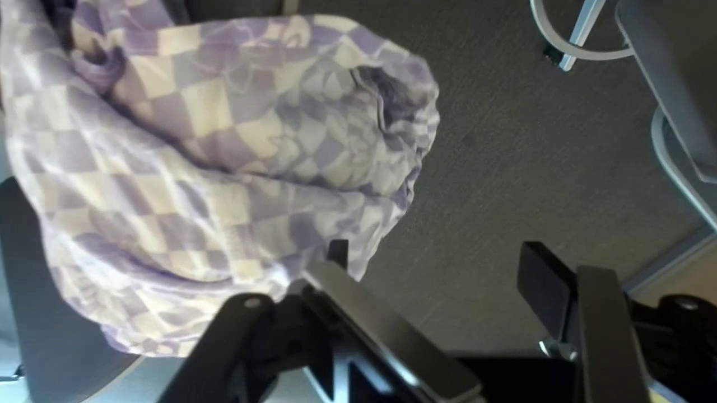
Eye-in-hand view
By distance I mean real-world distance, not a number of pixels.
How far is it from the spot at pixel <439, 196> over to the spot at pixel <472, 297>? Approximately 0.77 m.
The spot at pixel <498, 318> closer than the spot at pixel <560, 248>? No
Say the depth of the spot at pixel <472, 297>. About 2.14 m from the camera.
Distance of the spot at pixel <297, 343> from the lens? 0.11 m, roughly.
